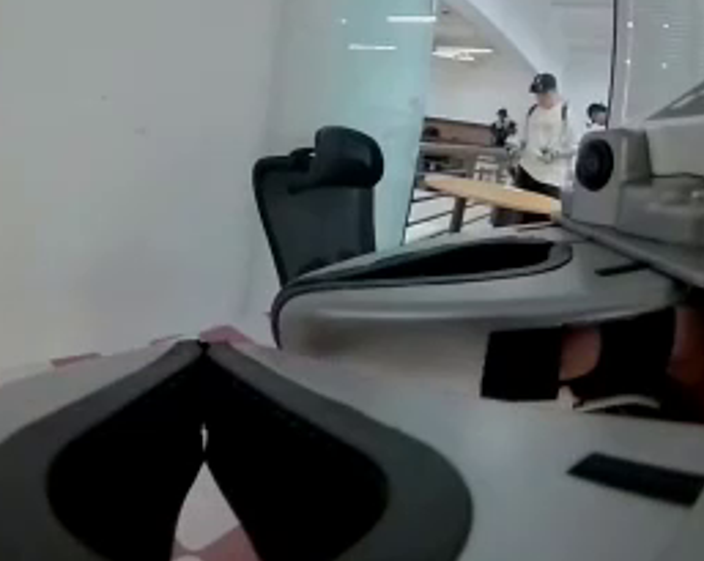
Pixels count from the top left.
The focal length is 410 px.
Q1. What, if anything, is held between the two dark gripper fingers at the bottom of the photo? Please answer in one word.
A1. Nothing

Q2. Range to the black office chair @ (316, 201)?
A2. Measured from the camera, the black office chair @ (316, 201) is 112.9cm away.

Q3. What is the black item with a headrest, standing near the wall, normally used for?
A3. Sitting on

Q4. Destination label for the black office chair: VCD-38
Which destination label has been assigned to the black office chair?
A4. VCD-38

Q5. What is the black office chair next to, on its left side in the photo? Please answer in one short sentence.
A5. The black office chair is next to a white wall.

